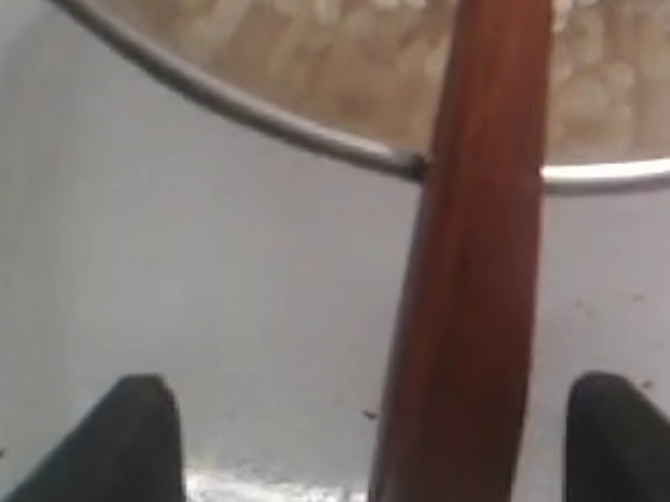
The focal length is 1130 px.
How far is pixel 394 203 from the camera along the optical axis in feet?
0.625

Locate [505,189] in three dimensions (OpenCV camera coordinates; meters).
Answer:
(0.016, -0.006, 0.107)

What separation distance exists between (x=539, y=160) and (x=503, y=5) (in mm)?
15

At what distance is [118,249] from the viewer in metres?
0.191

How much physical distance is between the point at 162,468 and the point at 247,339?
9.2cm

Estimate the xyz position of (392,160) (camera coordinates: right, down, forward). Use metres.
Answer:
(0.006, -0.009, 0.111)

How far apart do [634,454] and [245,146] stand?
100 millimetres

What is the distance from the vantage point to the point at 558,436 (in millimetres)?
220

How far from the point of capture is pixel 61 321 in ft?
0.649

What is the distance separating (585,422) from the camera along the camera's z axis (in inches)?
4.13

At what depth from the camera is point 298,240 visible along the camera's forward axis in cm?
19.3

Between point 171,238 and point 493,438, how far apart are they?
0.092 meters

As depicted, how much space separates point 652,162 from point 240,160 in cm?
8.8

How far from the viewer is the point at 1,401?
20.6cm

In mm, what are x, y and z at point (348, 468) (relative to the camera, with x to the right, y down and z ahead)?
(3, 42, 221)

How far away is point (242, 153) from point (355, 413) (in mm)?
58

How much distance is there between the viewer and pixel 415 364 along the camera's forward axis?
0.111 meters

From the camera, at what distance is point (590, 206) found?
0.633ft
